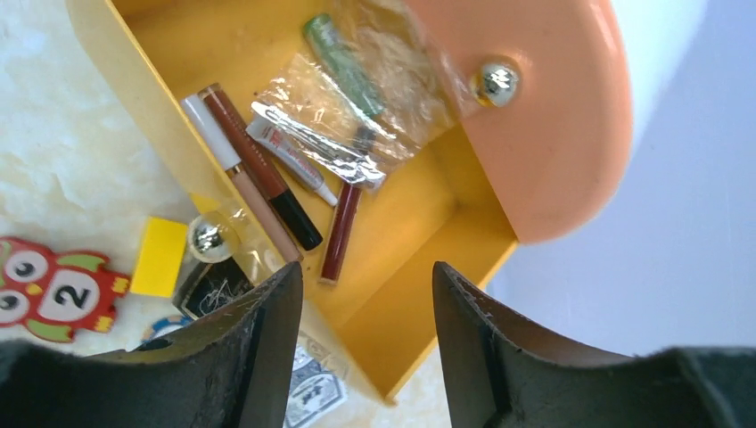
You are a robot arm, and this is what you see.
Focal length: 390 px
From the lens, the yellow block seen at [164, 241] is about 25.3 cm away.
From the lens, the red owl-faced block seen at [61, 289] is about 22.6 cm away.
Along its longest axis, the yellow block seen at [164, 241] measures 4.9 cm.
